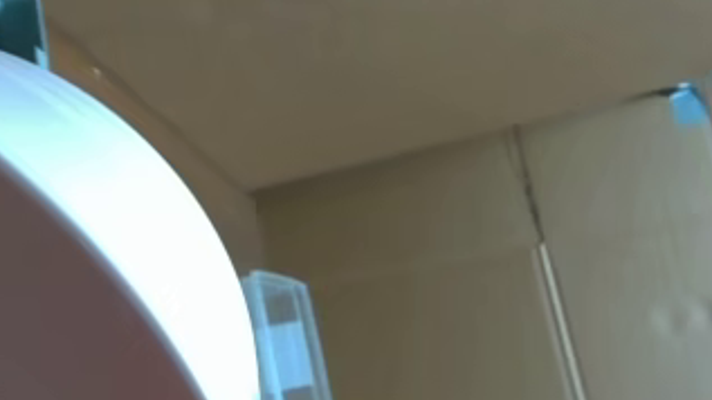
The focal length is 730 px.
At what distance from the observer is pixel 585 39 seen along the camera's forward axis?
904 mm

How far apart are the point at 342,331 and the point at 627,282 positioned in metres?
0.48

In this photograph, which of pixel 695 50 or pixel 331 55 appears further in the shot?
pixel 695 50

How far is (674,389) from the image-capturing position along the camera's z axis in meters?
1.25

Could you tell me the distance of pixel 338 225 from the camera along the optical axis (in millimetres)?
1312

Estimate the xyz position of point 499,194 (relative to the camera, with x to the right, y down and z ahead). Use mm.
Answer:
(242, -10, 1305)

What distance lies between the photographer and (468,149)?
1315 mm

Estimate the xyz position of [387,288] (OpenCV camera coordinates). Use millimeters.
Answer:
(50, 154, 1295)

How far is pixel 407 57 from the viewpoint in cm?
82.6

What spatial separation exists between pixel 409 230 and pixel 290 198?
8.59 inches

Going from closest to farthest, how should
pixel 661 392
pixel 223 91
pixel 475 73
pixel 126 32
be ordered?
pixel 126 32
pixel 223 91
pixel 475 73
pixel 661 392

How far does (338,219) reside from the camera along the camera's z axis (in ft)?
4.31

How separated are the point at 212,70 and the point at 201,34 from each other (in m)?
0.09

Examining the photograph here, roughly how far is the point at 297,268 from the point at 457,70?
1.756 feet

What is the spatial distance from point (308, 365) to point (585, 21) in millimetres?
516

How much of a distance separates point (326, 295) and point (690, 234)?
24.04 inches

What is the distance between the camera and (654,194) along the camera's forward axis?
129.6 cm

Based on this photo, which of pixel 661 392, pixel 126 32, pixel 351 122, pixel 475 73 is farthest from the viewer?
pixel 661 392

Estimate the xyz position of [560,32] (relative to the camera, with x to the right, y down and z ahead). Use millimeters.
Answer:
(226, -189, 857)

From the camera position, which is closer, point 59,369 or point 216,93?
point 59,369

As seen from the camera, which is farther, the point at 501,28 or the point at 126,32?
the point at 501,28

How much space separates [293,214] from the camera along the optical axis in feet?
4.33

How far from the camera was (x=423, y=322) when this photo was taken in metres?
1.28
